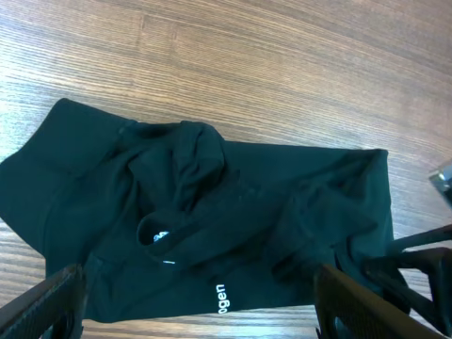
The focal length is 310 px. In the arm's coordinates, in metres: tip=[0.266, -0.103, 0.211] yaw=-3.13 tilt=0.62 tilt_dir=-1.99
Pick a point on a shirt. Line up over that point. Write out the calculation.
Shirt: at (212, 207)
Where the gripper would land: (145, 230)
Error right in the image ≈ 0.061 m
Error up in the image ≈ 0.018 m
Image right, in the arm's axes = (cos(yaw), sin(yaw)) = (cos(-3.13), sin(-3.13)) = (-1.000, -0.012)
Image up, in the arm's axes = (-sin(yaw), cos(yaw)) = (0.012, -1.000)
Move = error right × image right + error up × image up = 0.061 × (-1.000, -0.012) + 0.018 × (0.012, -1.000) = (-0.061, -0.019) m
Target = tip + move = (0.266, -0.103) + (-0.061, -0.019) = (0.205, -0.122) m
Length of the move = √((-0.061)² + (-0.019)²) = 0.064 m
Lined up before the move (within 0.02 m)? 0.064 ≥ 0.02, so no
